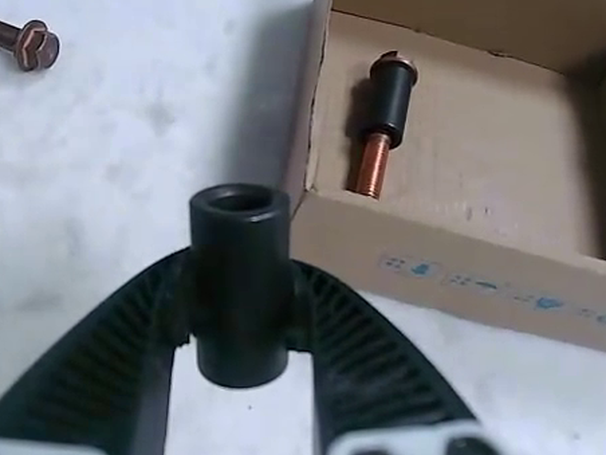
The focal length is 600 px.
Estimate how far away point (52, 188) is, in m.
0.208
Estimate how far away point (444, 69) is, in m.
0.276
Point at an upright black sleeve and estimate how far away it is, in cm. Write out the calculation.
Pixel: (236, 240)
Opposite edges: (235, 184), (251, 387)
Size in pixels = √((251 - 235)² + (387 - 184)²) = 204 px
Actual size ≈ 4.1 cm
Distance = focal length · actual size / size in pixels = 600 · 4.1 / 204 = 12.1 cm
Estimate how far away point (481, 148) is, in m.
0.255
